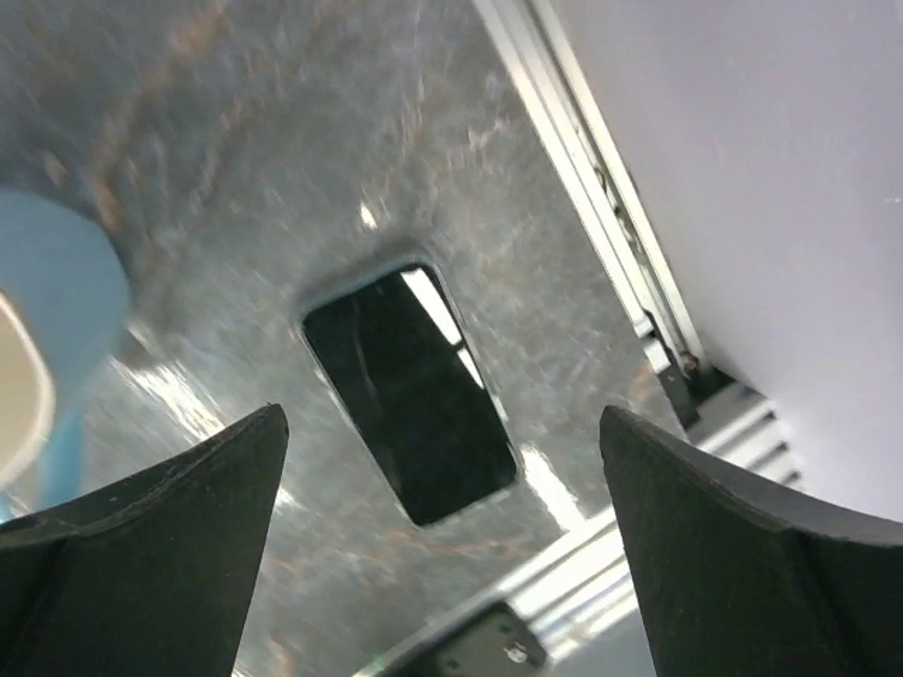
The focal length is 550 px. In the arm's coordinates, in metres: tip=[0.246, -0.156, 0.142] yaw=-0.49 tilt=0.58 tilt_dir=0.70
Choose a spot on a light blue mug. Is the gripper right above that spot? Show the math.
Light blue mug: at (64, 282)
Where the gripper would land: (382, 301)
Offset right in the picture ≈ -0.106 m
Offset up in the picture ≈ 0.031 m
Picture right, in the arm's axes = (cos(yaw), sin(yaw)) = (cos(-0.49), sin(-0.49)) = (0.882, -0.471)
Picture up, in the arm's axes = (-sin(yaw), cos(yaw)) = (0.471, 0.882)
Move = offset right * picture right + offset up * picture up = -0.106 * (0.882, -0.471) + 0.031 * (0.471, 0.882) = (-0.079, 0.077) m
Target = tip + move = (0.246, -0.156) + (-0.079, 0.077) = (0.167, -0.079) m
Length of the move = sqrt((-0.079)^2 + 0.077^2) = 0.110 m
Lined up (within 0.02 m)? 0.110 >= 0.02, so no
